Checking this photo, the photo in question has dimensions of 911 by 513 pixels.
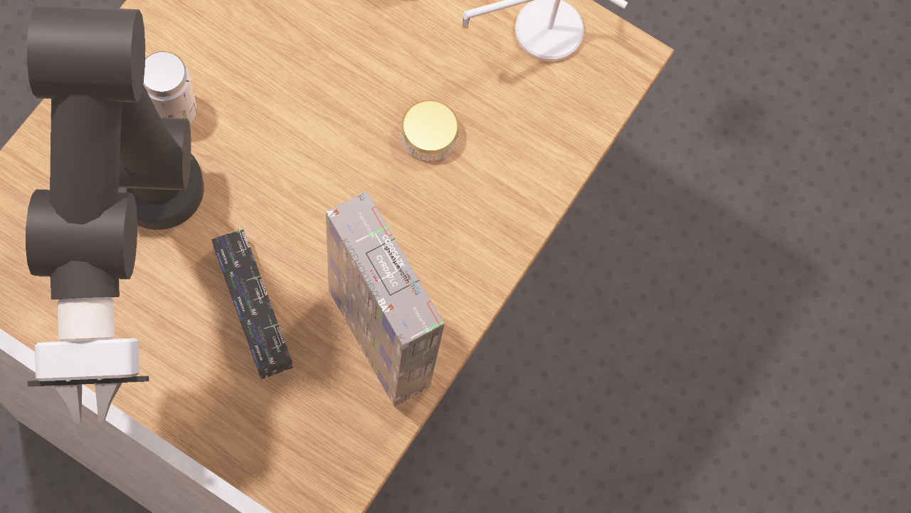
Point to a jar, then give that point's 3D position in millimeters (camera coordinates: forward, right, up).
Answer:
(169, 86), at (1990, -389, 231)

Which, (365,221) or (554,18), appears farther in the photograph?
(554,18)

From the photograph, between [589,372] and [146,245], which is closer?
[146,245]

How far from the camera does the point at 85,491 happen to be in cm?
282.0

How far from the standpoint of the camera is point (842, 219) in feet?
10.219

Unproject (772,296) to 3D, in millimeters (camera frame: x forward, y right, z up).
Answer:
(3048, 661, -84)

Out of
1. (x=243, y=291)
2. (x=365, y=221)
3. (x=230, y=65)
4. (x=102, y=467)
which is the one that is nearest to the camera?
(x=365, y=221)

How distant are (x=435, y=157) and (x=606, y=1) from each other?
1266 millimetres

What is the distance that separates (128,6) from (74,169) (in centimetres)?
69.7

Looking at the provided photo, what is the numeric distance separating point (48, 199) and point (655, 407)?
5.432 ft

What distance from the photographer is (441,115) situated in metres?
2.110

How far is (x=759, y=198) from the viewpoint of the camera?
10.225 feet

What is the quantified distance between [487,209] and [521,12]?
31.7 centimetres

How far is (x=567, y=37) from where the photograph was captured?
218.8 centimetres

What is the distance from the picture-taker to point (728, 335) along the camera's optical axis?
3.014m

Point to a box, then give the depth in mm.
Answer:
(381,298), 1719 mm

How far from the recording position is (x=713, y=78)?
3.200m

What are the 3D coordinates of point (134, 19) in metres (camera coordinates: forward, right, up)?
(1.488, -0.326, 0.241)

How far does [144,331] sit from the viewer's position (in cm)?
201.3
